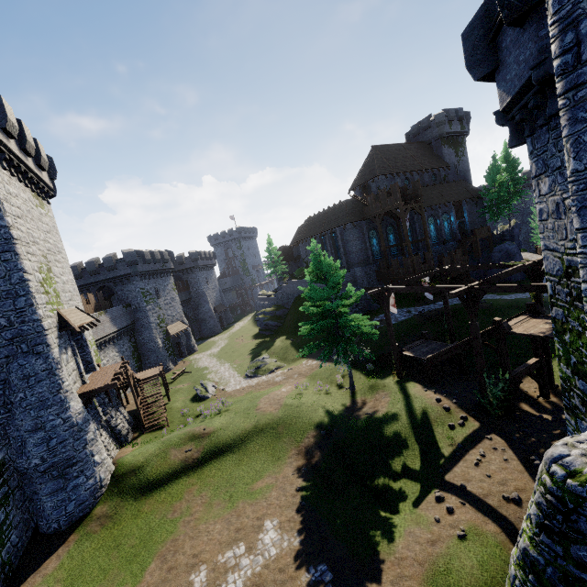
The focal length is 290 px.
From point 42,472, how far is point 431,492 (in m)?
18.4

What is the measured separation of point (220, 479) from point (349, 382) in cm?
1047

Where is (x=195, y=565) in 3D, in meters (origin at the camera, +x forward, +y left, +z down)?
(11.47, 3.82, 10.63)

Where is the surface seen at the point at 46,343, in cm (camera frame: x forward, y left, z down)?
(1561, 1315, 266)

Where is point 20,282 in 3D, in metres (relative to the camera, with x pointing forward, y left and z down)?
(15.11, 14.05, -0.54)

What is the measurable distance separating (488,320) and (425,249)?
665 inches

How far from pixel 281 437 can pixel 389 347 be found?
1258 centimetres

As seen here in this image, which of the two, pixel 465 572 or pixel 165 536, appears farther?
pixel 165 536

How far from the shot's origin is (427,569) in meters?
9.12

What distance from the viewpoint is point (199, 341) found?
5659cm

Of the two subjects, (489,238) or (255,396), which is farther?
(489,238)

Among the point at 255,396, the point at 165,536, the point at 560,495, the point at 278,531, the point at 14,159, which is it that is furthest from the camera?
the point at 255,396

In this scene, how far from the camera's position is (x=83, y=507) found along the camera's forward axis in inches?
598

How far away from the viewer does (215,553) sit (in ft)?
38.7

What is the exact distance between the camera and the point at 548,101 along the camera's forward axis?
7.82 meters

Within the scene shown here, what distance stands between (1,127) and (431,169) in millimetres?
49824

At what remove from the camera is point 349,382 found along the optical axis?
21641 millimetres

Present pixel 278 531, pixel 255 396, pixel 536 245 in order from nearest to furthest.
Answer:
pixel 278 531 < pixel 255 396 < pixel 536 245

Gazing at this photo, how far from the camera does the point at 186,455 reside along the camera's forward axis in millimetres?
18281

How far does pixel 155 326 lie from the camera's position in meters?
40.9

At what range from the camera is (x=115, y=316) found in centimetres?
3438

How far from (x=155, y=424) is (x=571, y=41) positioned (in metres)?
29.1

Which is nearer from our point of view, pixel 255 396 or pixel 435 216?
pixel 255 396
